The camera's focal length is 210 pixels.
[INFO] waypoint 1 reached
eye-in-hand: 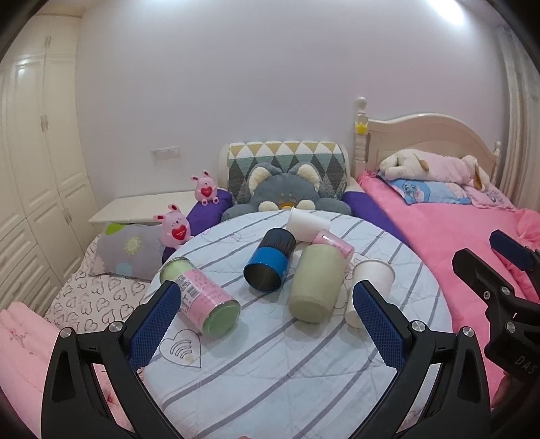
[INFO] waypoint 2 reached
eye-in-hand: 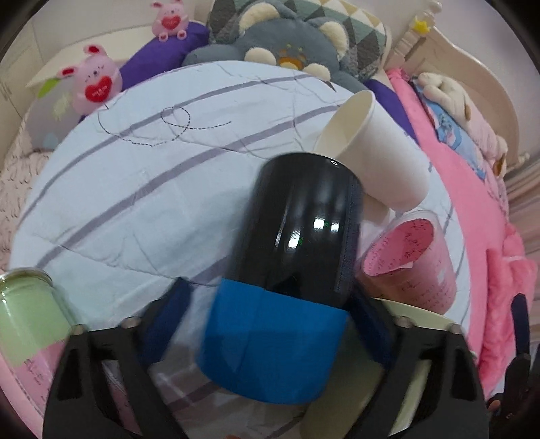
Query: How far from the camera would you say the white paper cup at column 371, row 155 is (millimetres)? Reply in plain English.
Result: Estimated at 111 millimetres.
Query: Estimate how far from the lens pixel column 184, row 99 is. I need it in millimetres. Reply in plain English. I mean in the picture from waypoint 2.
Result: Roughly 149 millimetres.
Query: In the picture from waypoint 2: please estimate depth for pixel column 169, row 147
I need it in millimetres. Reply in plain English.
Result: Somewhere near 133 millimetres.
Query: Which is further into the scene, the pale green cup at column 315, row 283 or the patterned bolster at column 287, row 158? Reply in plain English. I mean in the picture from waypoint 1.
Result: The patterned bolster is the farther one.
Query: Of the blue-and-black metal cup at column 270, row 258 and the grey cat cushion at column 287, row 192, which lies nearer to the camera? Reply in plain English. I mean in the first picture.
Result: Closer: the blue-and-black metal cup
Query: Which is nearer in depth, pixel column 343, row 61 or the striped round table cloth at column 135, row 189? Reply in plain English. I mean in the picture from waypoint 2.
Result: It's the striped round table cloth at column 135, row 189.
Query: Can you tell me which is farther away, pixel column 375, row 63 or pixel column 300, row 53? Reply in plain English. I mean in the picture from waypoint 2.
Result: Pixel column 375, row 63 is farther.
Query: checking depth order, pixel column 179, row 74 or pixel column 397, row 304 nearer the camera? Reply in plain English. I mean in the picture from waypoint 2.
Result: Pixel column 397, row 304 is nearer.
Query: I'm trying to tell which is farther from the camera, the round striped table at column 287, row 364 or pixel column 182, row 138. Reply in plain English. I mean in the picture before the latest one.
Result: Pixel column 182, row 138 is the more distant one.
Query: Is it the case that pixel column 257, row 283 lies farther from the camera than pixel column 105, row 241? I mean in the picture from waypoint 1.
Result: No
